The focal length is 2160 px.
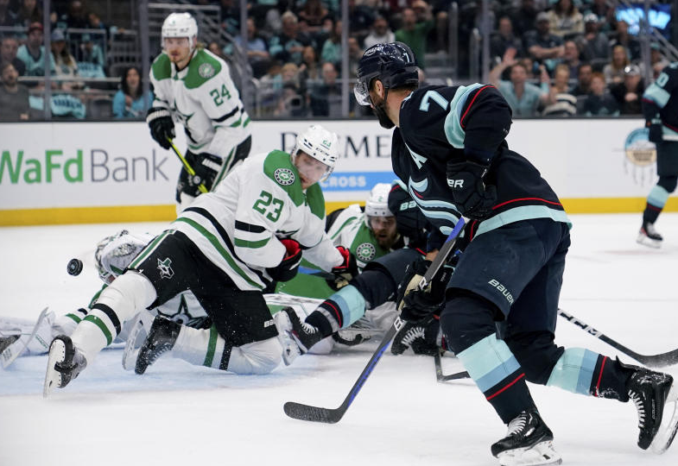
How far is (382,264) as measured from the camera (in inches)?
292

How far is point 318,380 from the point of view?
6856mm

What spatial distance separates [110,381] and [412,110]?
82.0 inches

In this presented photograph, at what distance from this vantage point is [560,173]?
18.1 meters

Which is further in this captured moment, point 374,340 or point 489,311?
point 374,340

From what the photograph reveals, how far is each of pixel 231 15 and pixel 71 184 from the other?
7.55 feet

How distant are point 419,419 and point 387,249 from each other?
2.32 meters

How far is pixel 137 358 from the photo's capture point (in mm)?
6793

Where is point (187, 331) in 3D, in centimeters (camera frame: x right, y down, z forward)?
(-48, 31, 679)

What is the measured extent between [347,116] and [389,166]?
53 cm

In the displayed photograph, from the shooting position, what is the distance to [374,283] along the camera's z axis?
7.24 metres

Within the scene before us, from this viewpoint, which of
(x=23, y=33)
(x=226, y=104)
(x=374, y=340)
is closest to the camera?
(x=374, y=340)

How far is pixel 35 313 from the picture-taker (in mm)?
9310

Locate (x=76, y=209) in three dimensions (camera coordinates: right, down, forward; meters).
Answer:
(-1.99, -0.18, 16.36)

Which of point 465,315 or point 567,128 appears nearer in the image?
point 465,315

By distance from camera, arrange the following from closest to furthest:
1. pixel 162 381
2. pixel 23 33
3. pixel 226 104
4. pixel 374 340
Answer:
1. pixel 162 381
2. pixel 374 340
3. pixel 226 104
4. pixel 23 33

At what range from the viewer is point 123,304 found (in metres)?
6.20

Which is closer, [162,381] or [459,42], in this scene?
[162,381]

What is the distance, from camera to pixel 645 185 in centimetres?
1838

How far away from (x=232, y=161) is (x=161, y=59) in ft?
2.04

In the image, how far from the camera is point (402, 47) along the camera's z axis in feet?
18.1

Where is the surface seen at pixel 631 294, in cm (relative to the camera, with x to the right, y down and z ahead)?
(141, 30, 1039)

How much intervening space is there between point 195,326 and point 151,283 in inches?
42.2
